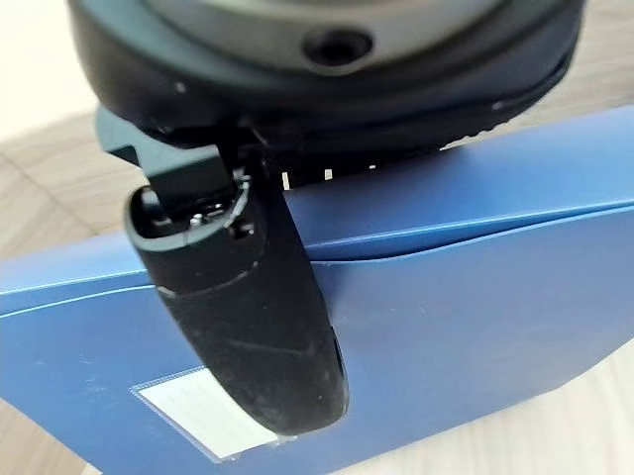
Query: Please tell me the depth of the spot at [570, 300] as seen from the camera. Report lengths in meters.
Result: 0.109 m
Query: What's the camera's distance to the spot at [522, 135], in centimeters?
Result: 9.8 cm
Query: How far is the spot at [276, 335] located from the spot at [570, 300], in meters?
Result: 0.109 m
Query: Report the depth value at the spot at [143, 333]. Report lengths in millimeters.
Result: 92 mm
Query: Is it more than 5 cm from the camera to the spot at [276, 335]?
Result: yes
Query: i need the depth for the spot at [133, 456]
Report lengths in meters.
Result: 0.138 m
